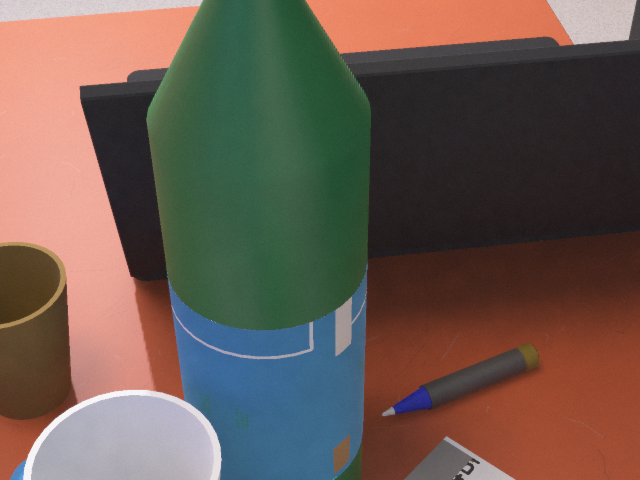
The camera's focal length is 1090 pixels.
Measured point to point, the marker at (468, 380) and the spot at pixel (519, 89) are 172 millimeters apart.
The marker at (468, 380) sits 613 millimeters from the camera.
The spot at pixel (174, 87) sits 405 millimeters from the camera.
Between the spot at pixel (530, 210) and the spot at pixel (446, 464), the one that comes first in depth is the spot at pixel (446, 464).
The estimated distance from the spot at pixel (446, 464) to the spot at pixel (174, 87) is 258 millimeters.
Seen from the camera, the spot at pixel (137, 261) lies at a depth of 668 millimeters.
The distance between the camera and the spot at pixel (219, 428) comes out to 498 millimeters.
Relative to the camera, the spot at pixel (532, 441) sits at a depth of 597 millimeters.
